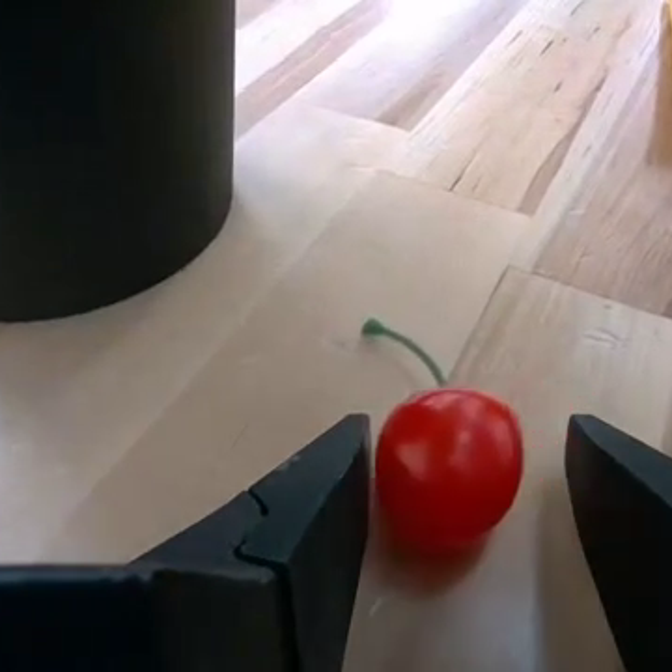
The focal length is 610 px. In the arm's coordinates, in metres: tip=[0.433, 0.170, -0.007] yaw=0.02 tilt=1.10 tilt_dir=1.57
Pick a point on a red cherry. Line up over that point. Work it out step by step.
Red cherry: pixel (448, 465)
Spot straight below the gripper: (480, 446)
Gap right in the image ≈ -0.006 m
Gap up in the image ≈ -0.011 m
Image right, in the arm's axes = (cos(yaw), sin(yaw)) = (cos(0.02), sin(0.02)) = (1.000, 0.020)
Image up, in the arm's axes = (-sin(yaw), cos(yaw)) = (-0.020, 1.000)
Move = gap right · image right + gap up · image up = -0.006 · (1.000, 0.020) + (-0.011) · (-0.020, 1.000) = (-0.006, -0.011) m
Target = tip + move = (0.433, 0.170) + (-0.006, -0.011) = (0.427, 0.159) m
Distance to move = √((-0.006)² + (-0.011)²) = 0.013 m
Lined up before the move (within 0.02 m)? 0.013 < 0.02, so yes
